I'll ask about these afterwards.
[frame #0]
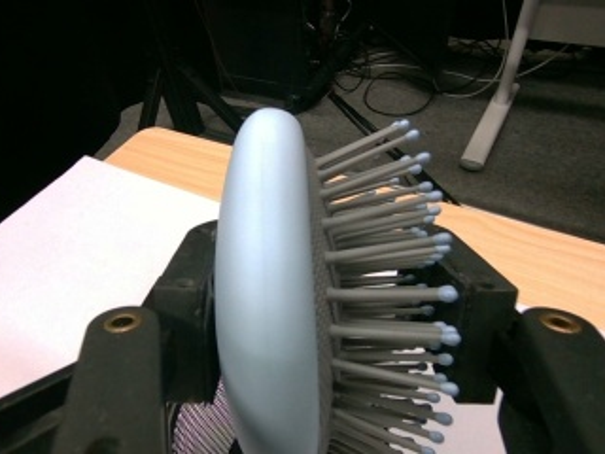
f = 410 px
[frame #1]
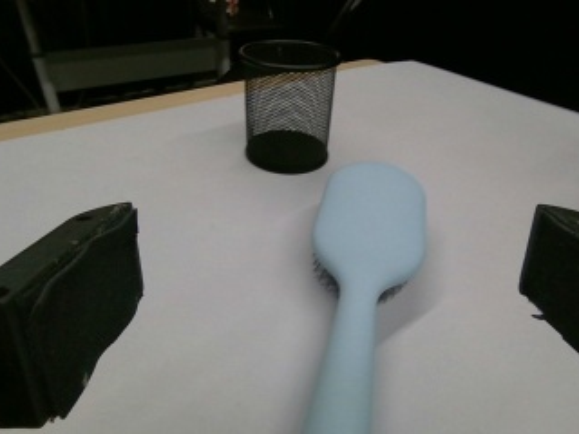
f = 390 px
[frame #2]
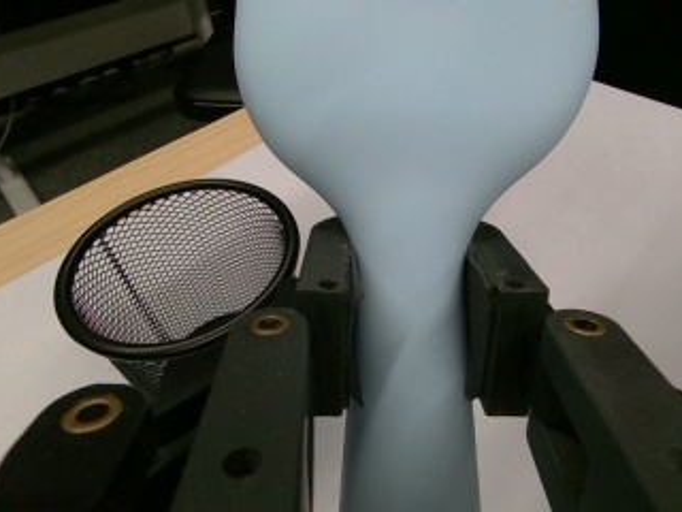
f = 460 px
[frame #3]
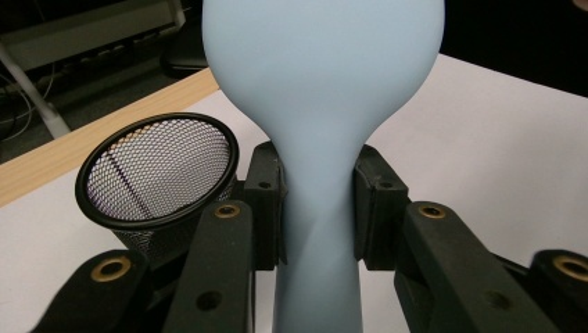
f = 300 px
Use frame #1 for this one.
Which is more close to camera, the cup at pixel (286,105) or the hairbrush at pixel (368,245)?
hairbrush

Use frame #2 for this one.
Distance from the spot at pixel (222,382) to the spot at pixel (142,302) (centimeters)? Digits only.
18.1

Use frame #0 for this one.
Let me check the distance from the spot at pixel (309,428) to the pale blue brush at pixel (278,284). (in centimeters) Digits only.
2.5

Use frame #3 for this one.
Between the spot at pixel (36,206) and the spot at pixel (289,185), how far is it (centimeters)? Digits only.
29.8

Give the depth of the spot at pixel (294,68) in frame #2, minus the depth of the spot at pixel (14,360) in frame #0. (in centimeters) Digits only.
-21.8

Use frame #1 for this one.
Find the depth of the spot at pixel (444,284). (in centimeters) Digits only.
25.9

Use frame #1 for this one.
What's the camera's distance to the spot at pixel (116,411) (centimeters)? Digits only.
18.4

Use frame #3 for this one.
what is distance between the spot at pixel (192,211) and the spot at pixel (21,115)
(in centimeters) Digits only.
181.6

